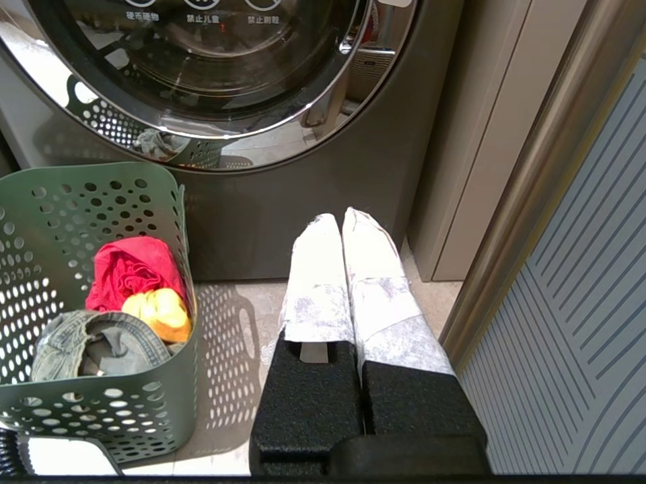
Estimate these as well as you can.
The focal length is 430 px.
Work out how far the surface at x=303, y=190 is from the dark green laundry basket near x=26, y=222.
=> 0.432 m.
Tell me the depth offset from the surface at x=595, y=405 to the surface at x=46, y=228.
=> 0.348 m.
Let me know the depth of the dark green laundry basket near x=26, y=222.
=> 0.639 m.
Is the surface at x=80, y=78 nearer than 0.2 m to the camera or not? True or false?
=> False.
